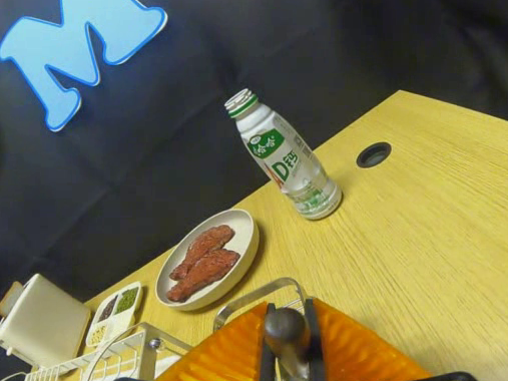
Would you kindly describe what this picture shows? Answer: A tilted view of a light wooden table shows a white and green bottle, a dish of reddish-brown meat-like food, a divided dish, a wire rack and orange gripper fingers, with a blue letter M against a dark backdrop.
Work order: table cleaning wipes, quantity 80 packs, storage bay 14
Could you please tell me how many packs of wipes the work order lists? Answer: The work order lists 80 packs of wipes.
Width of the small bottle at 286,156 please. Answer: 2.5 in.
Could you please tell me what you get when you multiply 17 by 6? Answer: It is 102.
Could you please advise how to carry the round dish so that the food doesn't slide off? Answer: Keep it level and move slowly.
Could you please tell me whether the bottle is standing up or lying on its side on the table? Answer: The bottle is standing up on the table.
